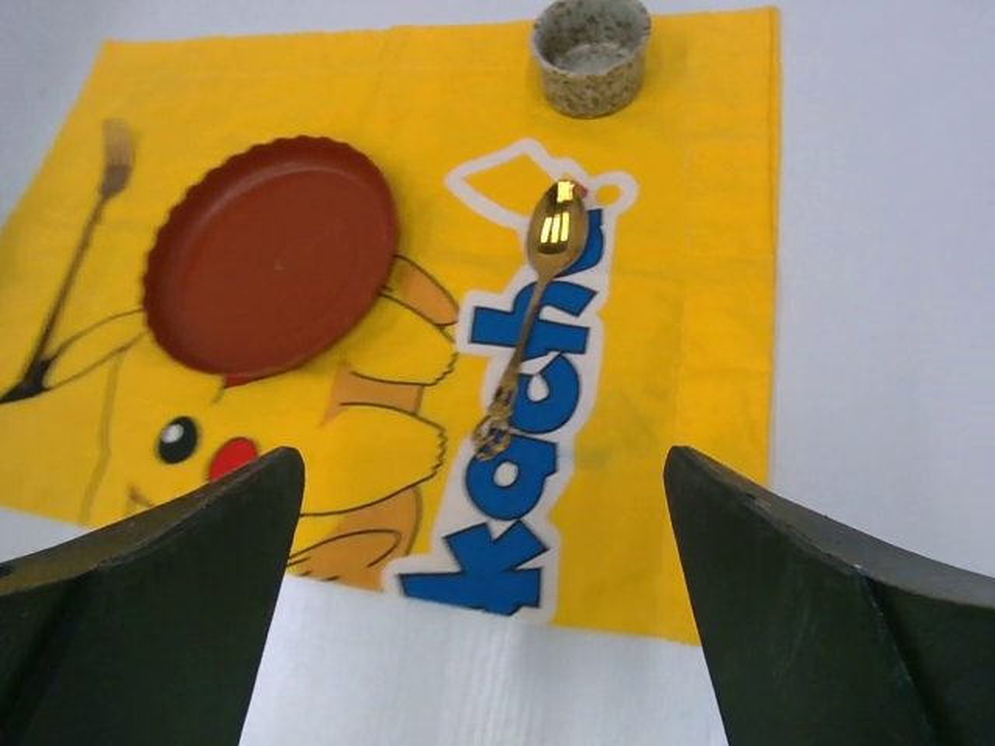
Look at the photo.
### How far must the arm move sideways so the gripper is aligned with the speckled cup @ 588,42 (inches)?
Laterally, the speckled cup @ 588,42 lies away from the gripper tips by 2.6 inches right.

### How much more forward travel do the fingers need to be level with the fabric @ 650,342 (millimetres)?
To be level with the fabric @ 650,342, the gripper must still advance 140 millimetres.

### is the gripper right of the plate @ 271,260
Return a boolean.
True

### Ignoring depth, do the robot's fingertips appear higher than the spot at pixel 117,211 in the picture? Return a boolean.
False.

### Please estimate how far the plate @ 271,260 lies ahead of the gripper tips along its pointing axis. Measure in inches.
Counting only the direction the gripper points, the plate @ 271,260 is ahead of the jaw tips by 9.1 inches.

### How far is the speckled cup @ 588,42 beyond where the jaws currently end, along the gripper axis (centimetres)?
Along where the gripper points, the separation between its tips and the speckled cup @ 588,42 is 34.8 centimetres.

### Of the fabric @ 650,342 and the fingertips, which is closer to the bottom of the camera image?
The fingertips are nearer the bottom of the camera image than the fabric @ 650,342.

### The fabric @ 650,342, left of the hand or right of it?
For alignment with the fabric @ 650,342, the direction of travel is right.

